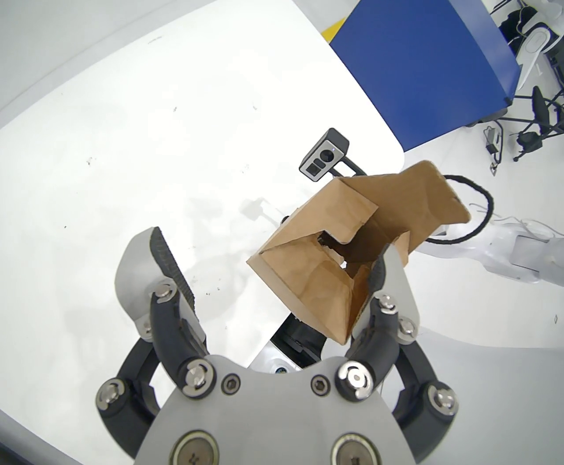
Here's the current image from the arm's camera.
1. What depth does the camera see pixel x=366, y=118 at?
0.551 m
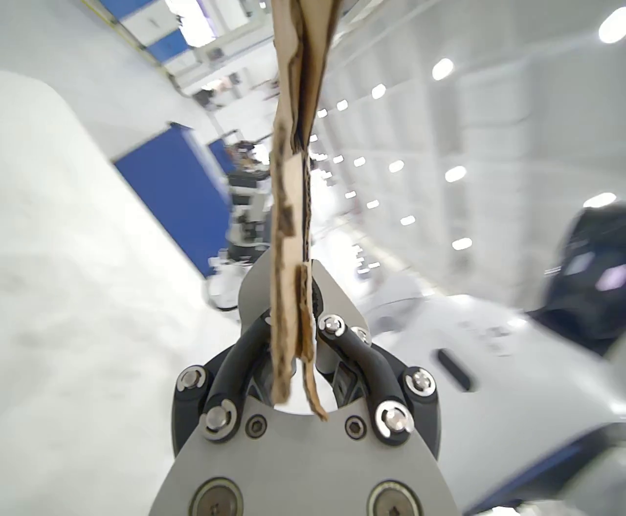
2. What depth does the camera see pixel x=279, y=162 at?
0.064 m
